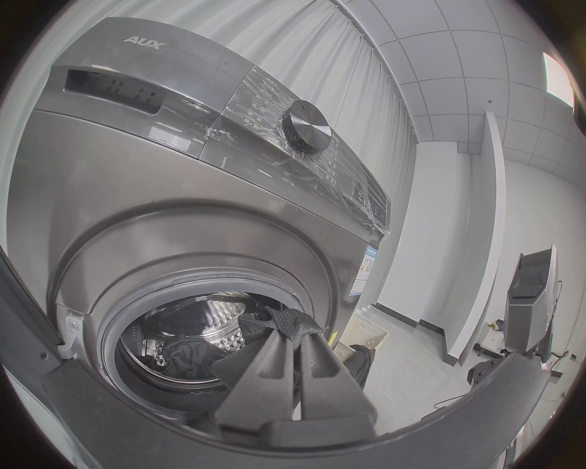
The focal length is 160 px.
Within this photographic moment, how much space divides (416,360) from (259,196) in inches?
68.41

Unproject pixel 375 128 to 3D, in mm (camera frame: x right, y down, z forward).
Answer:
(755, -974, 1193)

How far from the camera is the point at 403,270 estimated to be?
2022 millimetres

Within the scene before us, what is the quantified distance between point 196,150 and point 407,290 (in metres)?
2.65

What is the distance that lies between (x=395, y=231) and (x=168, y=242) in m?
2.38

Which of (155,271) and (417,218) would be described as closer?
(155,271)

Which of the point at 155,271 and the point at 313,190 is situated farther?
the point at 313,190

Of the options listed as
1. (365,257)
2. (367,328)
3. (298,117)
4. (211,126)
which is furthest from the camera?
(367,328)

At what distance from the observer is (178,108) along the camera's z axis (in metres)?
0.08

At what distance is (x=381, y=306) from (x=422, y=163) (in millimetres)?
2435

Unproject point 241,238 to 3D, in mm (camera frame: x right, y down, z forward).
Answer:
(-53, 5, 158)

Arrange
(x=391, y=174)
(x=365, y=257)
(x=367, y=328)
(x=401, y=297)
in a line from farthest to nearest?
(x=401, y=297) → (x=391, y=174) → (x=367, y=328) → (x=365, y=257)

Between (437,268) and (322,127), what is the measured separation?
2.55 metres

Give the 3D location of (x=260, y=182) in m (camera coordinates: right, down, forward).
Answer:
(-0.030, -0.048, 0.142)

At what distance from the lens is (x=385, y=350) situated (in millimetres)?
1050

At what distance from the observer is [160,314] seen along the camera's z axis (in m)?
0.35

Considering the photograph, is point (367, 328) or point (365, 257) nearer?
point (365, 257)

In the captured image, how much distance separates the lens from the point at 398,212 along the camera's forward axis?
189.3cm

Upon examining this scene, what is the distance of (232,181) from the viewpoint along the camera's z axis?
12.7cm

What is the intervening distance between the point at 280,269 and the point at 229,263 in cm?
6.6

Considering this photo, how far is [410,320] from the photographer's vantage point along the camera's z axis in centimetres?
176.3

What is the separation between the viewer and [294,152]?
14.7cm

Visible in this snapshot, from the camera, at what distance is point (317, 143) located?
0.485 feet
